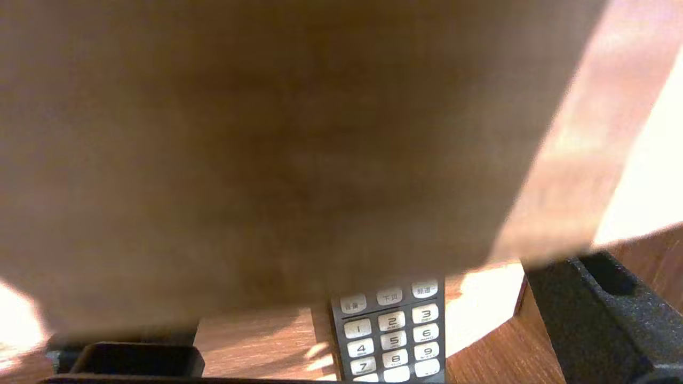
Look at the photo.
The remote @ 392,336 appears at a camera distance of 14 cm.
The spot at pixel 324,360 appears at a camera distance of 17 cm.
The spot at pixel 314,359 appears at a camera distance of 17 cm.
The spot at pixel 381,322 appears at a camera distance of 14 cm.
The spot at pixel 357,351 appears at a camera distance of 14 cm.
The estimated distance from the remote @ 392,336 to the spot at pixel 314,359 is 5 cm.
